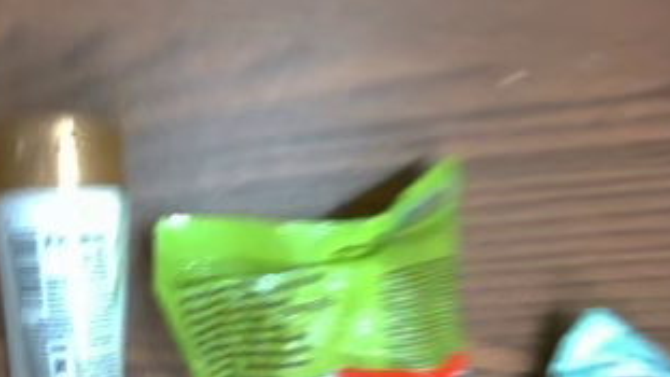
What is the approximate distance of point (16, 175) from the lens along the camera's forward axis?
22.8 centimetres

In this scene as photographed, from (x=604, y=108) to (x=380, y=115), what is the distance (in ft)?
0.347

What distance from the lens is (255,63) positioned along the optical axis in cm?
29.2

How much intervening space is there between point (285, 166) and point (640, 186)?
6.54 inches

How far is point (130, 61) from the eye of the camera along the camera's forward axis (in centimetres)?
27.6

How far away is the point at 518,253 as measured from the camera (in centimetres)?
32.5

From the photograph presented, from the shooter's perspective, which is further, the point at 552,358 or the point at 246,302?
the point at 552,358

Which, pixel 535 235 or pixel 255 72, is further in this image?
pixel 535 235

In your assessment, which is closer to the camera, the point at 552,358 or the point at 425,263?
the point at 425,263

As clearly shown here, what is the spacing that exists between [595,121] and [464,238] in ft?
0.267

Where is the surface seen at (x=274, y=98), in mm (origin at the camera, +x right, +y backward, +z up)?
(-26, -294, 37)

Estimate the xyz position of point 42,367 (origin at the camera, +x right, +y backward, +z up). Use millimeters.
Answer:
(-97, -216, -59)

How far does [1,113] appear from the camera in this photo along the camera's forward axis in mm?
259

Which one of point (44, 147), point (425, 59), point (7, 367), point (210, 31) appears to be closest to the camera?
point (44, 147)

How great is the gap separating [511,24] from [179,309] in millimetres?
196

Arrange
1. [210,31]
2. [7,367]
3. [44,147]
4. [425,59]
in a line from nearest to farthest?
[44,147] < [7,367] < [210,31] < [425,59]

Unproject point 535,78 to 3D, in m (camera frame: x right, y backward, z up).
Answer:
(0.085, -0.332, 0.047)

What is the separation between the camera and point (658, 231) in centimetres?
34.8

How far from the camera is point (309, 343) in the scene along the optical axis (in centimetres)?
24.2

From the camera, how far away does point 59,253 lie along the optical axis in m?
0.219

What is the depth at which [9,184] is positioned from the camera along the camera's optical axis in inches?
8.96

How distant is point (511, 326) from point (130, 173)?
0.588ft

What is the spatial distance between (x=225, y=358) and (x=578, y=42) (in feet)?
0.699
